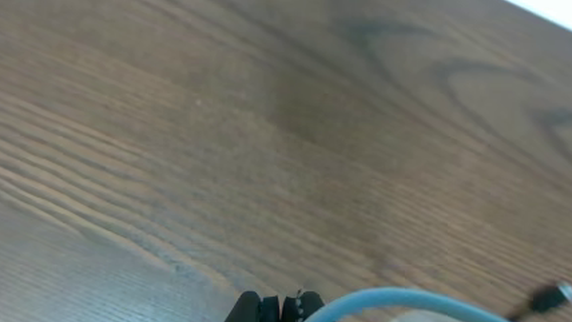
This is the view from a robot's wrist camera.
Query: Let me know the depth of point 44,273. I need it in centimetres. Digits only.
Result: 32.6
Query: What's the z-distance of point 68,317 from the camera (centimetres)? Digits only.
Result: 32.4
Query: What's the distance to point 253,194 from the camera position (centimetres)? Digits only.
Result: 36.0
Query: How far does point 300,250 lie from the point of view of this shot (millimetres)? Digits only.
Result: 358
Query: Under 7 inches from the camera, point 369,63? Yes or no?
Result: no
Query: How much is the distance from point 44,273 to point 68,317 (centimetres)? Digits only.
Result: 3.8
